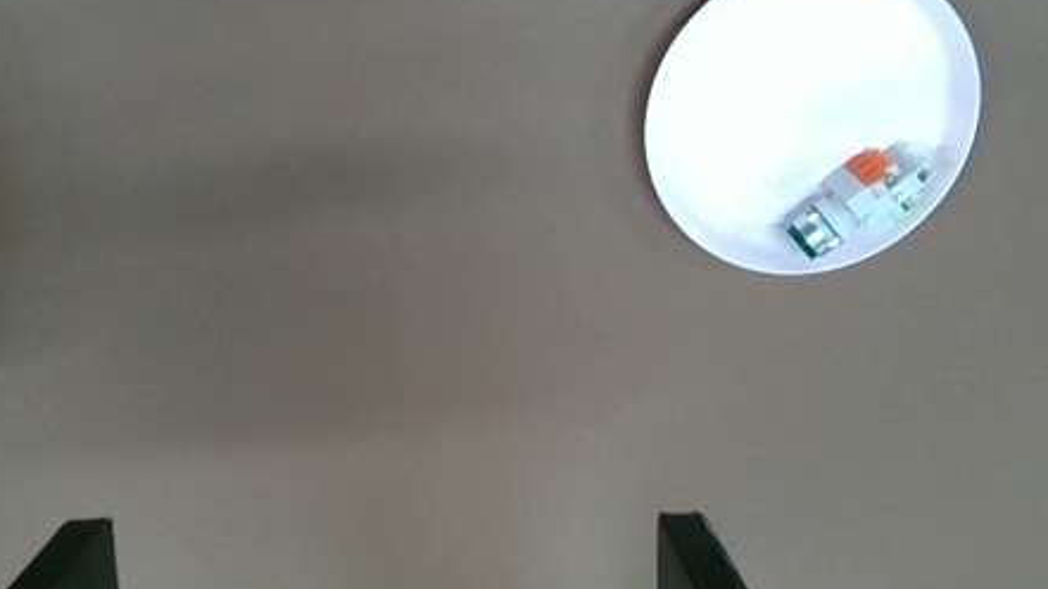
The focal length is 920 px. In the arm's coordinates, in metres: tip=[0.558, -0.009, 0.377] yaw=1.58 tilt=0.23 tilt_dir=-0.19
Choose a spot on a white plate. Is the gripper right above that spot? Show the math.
White plate: at (825, 58)
Going straight down, the gripper lands at: (450, 79)
Error right in the image ≈ 0.208 m
Error up in the image ≈ 0.012 m
Image right, in the arm's axes = (cos(yaw), sin(yaw)) = (cos(1.58), sin(1.58)) = (-0.009, 1.000)
Image up, in the arm's axes = (-sin(yaw), cos(yaw)) = (-1.000, -0.009)
Move = error right * image right + error up * image up = 0.208 * (-0.009, 1.000) + 0.012 * (-1.000, -0.009) = (-0.014, 0.208) m
New position = tip + move = (0.558, -0.009) + (-0.014, 0.208) = (0.544, 0.199) m
Distance to move = sqrt((-0.014)^2 + 0.208^2) = 0.208 m
Lined up (within 0.02 m)? 0.208 >= 0.02, so no
